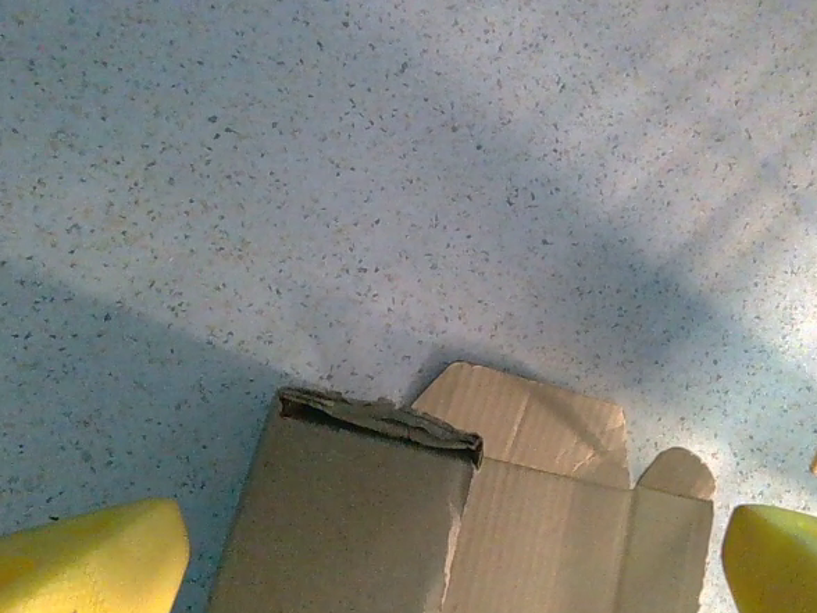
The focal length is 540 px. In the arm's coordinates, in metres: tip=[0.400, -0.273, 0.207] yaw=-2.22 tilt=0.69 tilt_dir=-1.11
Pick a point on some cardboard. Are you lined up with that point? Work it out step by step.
Cardboard: pixel (535, 597)
Where the gripper would land if lowered vertically: (324, 447)
Offset right in the image ≈ 0.118 m
Offset up in the image ≈ -0.085 m
Image right, in the arm's axes = (cos(yaw), sin(yaw)) = (cos(-2.22), sin(-2.22)) = (-0.605, -0.797)
Image up, in the arm's axes = (-sin(yaw), cos(yaw)) = (0.797, -0.605)
Move = offset right · image right + offset up · image up = 0.118 · (-0.605, -0.797) + (-0.085) · (0.797, -0.605) = (-0.139, -0.043) m
Goal = tip + move = (0.400, -0.273) + (-0.139, -0.043) = (0.261, -0.316) m
Length of the move = √((-0.139)² + (-0.043)²) = 0.145 m
Lined up (within 0.02 m)? 0.145 ≥ 0.02, so no
